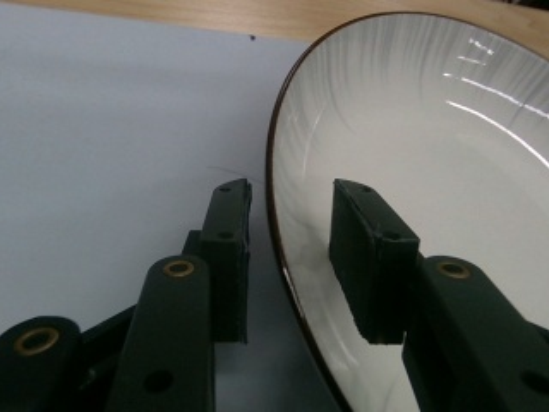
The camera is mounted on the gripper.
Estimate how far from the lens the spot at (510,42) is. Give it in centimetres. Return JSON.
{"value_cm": 16.1}
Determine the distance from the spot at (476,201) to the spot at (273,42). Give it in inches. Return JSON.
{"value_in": 4.3}
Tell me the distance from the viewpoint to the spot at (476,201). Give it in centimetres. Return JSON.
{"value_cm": 15.9}
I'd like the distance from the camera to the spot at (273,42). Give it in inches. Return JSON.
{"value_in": 6.5}
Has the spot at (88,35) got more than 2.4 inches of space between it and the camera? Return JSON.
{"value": true}
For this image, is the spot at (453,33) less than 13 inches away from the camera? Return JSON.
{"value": true}
